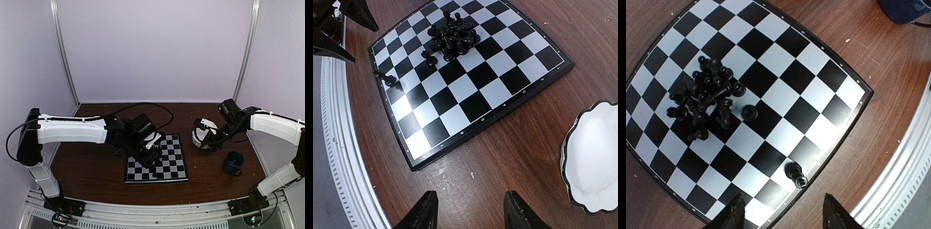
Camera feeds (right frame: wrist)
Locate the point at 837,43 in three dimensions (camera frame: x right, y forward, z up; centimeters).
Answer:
(7.9, 20.5, 10.9)

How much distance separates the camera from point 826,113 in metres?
0.184

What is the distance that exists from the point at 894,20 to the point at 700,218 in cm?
46.0

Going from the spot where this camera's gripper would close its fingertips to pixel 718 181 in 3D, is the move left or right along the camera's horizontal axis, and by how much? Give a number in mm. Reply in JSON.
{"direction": "left", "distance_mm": 75}

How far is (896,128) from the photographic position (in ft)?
0.725

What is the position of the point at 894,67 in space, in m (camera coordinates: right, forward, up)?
(0.192, 0.222, 0.089)

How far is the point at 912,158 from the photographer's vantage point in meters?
0.227

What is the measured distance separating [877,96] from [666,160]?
0.996ft

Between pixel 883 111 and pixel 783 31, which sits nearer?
pixel 783 31

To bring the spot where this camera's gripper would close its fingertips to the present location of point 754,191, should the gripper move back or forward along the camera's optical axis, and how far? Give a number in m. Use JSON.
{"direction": "forward", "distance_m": 0.078}

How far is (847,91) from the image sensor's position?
189 mm

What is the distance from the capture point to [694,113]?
5.93 inches

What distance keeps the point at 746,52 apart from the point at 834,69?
0.108 metres

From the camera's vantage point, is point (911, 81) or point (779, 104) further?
point (911, 81)

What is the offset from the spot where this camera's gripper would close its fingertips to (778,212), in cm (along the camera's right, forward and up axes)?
(-0.7, 8.2, -6.2)

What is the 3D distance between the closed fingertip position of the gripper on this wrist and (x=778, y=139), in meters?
0.088

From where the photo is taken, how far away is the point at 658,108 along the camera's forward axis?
154 mm

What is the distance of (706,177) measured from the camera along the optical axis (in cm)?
16.3

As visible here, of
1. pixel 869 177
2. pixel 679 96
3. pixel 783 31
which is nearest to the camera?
pixel 679 96

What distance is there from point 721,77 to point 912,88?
313 mm

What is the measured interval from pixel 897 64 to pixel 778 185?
27.6cm

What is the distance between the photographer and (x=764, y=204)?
0.173 metres

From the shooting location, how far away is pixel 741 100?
170mm

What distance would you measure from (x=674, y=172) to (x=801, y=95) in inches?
7.05

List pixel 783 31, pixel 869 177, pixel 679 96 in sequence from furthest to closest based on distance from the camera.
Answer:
pixel 869 177 > pixel 783 31 > pixel 679 96

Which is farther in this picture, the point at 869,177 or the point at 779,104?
the point at 869,177

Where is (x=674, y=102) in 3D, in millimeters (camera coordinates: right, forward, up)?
(-126, 158, 20)
